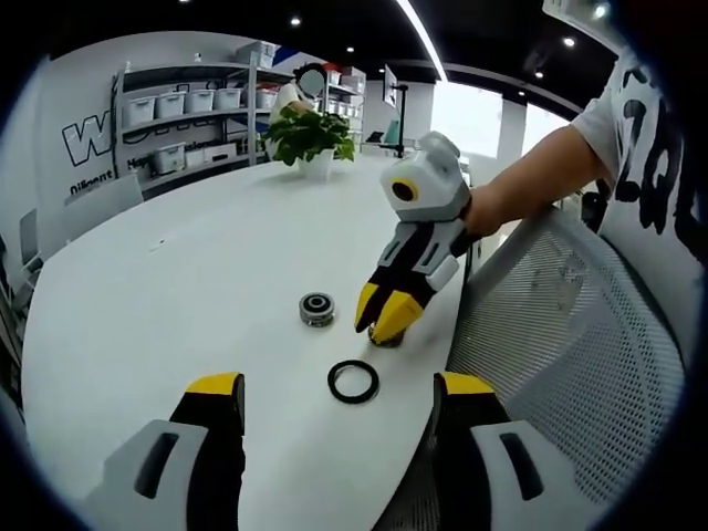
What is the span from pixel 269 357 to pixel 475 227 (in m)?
0.257

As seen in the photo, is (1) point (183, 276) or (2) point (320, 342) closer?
(2) point (320, 342)

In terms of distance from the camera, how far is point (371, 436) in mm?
162

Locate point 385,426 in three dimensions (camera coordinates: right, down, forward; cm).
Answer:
(3.0, 13.7, 17.0)

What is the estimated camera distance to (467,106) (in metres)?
3.862

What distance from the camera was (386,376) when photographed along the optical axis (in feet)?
0.705

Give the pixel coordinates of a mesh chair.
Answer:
(552, 332)

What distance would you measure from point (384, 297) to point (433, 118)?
5730 millimetres

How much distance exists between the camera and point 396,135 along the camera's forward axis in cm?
190.6

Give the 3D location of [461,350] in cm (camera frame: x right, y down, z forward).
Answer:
(14.4, 10.4, 26.9)

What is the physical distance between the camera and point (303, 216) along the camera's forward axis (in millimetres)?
549

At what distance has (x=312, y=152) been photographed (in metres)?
0.787

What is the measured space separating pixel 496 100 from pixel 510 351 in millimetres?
5950

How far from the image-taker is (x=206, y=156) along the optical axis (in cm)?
192.4

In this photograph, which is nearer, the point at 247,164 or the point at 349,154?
the point at 349,154

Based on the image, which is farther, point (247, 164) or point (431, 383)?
point (247, 164)

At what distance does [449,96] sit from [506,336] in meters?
5.875

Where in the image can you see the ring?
(352,379)

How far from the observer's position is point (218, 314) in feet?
0.876
